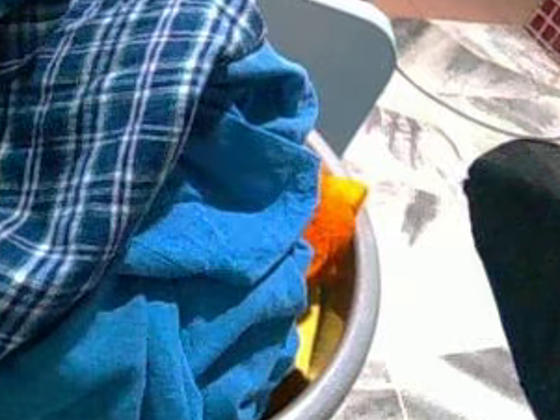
Looking at this photo, is the basin at (322, 363) farther from the camera than the spot at pixel (291, 82)?
A. Yes B. No
A
Give me the direct distance from the spot at pixel (248, 101) to the spot at pixel (291, 82).
A. 2 inches B. 1 inch
B
Which is further into the scene, the spot at pixel (380, 402) or the spot at pixel (190, 400)?
A. the spot at pixel (380, 402) B. the spot at pixel (190, 400)
A
The spot at pixel (15, 261) is how far from the camera?
A. 6 inches B. 9 inches
B
If I'm looking through this camera, how far away is the spot at pixel (2, 328)?
A. 6 inches B. 9 inches C. 3 inches D. 2 inches
B
